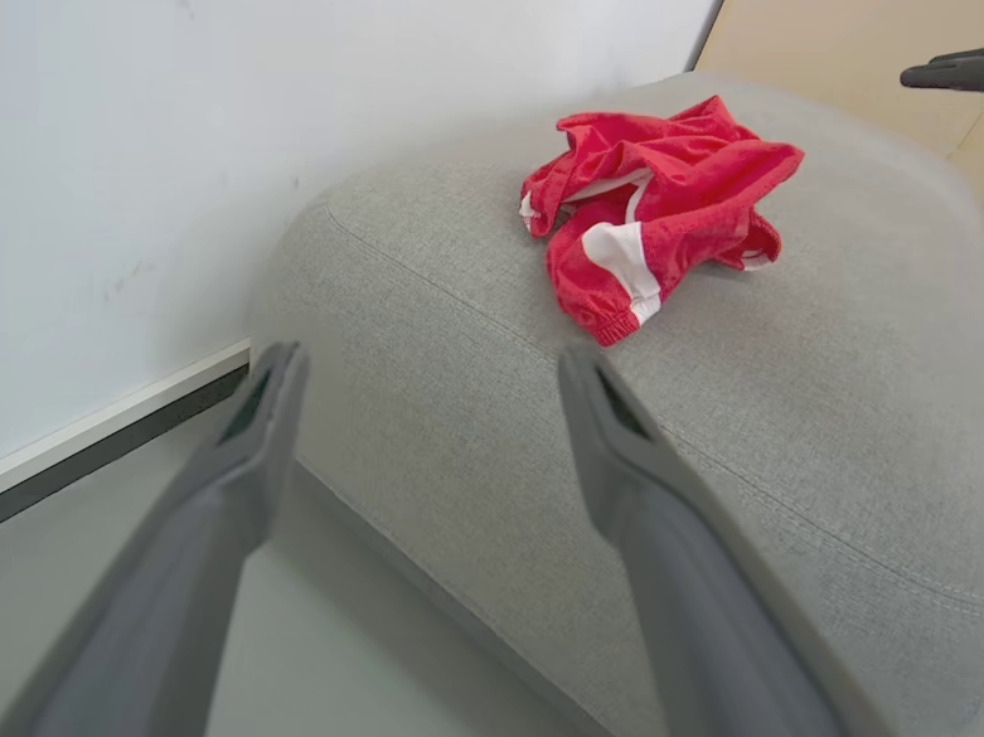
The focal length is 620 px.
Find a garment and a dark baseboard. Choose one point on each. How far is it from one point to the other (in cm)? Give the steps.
Garment: at (659, 180), depth: about 37.0 cm
Dark baseboard: at (20, 499), depth: about 54.7 cm
Gap across the image: about 56.4 cm
Depth gap = 54.7 - 37.0 = 17.7 cm
Total distance = sqrt(gap across the image^2 + depth gap^2) = sqrt(56.4^2 + 17.7^2) = 59.1 cm
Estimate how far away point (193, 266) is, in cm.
59.3
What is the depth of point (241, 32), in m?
0.502
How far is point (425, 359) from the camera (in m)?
0.420
